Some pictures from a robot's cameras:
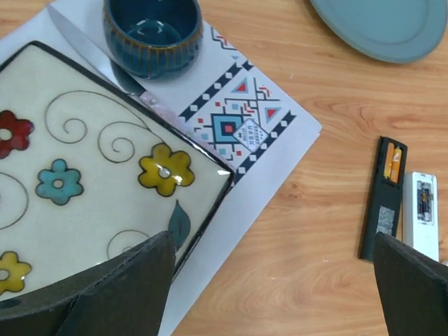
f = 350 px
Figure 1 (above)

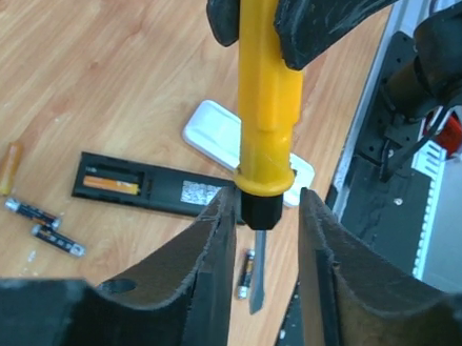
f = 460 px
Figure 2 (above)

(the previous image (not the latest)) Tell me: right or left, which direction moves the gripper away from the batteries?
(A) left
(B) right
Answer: A
